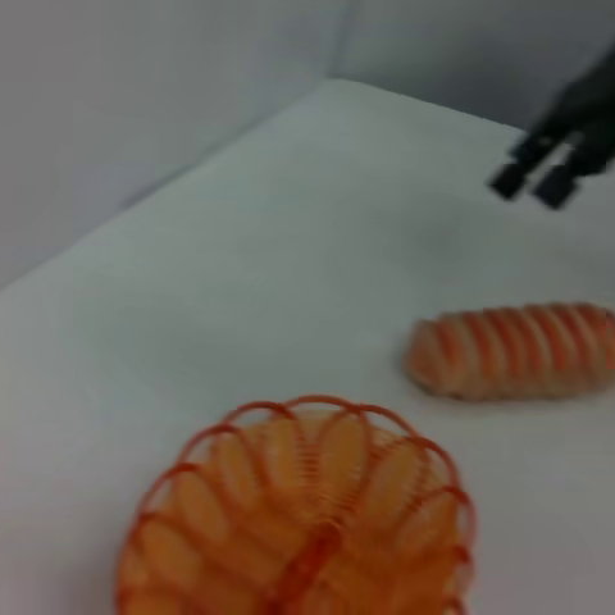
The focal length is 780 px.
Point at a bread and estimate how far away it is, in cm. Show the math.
Position in the image: (523, 349)
Edges: (518, 306), (521, 400)
Size in the image = √((521 - 518)² + (400 - 306)²) = 94 px
Physical size ≈ 5.5 cm
Distance from the camera = focal length × physical size / size in the image = 780 × 5.5 / 94 = 45.6 cm
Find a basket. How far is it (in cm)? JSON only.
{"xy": [301, 525], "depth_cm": 36.7}
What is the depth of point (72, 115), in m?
0.481
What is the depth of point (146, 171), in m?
0.591
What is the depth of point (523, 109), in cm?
83.2
